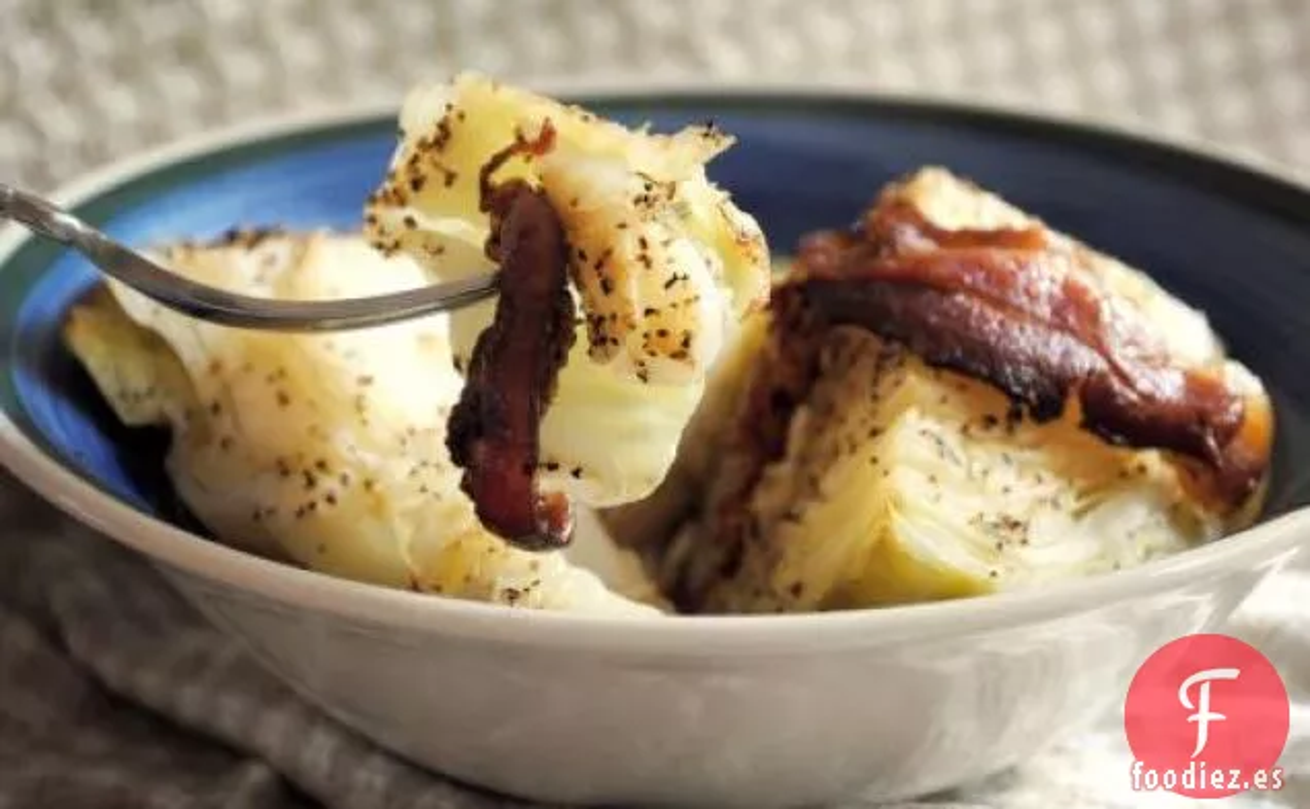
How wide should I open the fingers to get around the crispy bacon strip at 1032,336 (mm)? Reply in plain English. That'd be about 21 millimeters.
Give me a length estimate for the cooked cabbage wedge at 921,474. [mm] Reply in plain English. 88 millimeters.
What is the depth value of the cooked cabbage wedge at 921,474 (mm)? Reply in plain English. The depth is 388 millimeters.
